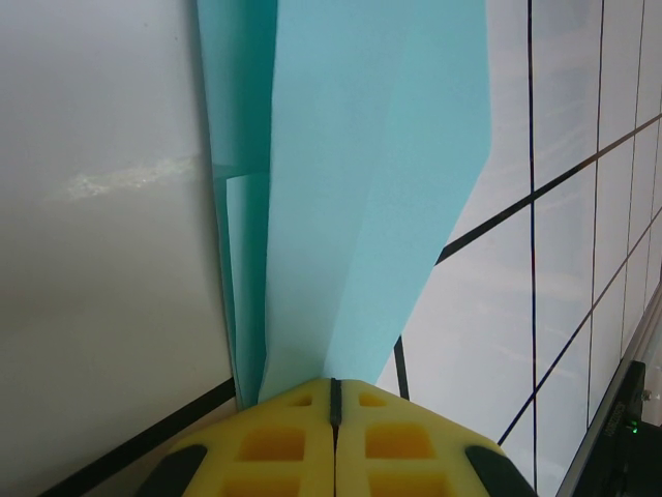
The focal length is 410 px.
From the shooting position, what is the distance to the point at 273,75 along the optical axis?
0.250 ft

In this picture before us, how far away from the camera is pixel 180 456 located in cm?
6.1

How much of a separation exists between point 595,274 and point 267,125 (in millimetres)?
265

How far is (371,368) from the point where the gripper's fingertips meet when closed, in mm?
18

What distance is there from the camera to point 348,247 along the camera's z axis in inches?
3.85

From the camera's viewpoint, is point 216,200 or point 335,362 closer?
point 216,200

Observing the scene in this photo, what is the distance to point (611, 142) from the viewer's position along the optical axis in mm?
257

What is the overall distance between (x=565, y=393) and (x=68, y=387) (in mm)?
268

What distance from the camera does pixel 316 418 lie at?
72 millimetres

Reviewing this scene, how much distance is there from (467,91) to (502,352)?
0.345ft

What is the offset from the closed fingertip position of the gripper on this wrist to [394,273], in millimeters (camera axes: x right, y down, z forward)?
(16, -28, 18)

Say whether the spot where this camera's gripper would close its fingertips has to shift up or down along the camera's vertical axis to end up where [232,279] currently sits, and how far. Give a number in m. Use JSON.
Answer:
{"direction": "up", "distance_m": 0.029}

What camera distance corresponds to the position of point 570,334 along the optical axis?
238 millimetres

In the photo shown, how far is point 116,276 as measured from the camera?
6.2cm

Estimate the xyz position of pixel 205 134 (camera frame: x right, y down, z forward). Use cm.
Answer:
(-2.1, -2.0, 6.9)

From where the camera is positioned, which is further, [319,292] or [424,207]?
[424,207]

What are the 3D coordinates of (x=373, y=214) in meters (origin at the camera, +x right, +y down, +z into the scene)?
(0.011, -0.009, 0.104)

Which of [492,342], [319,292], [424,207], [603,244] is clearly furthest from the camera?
[603,244]

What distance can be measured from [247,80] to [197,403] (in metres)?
0.058

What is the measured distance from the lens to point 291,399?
8.0 centimetres

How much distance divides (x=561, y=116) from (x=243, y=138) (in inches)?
6.83

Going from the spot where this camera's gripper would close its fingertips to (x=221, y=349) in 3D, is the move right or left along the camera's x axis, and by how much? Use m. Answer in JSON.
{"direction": "left", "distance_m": 0.021}

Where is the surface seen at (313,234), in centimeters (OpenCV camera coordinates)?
(-0.3, -0.4, 9.0)

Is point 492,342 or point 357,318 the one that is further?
point 492,342

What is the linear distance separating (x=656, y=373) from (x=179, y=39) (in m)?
0.605

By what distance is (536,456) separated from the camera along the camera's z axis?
0.220 m

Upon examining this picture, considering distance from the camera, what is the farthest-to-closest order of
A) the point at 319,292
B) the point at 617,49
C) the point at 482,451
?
the point at 617,49
the point at 319,292
the point at 482,451
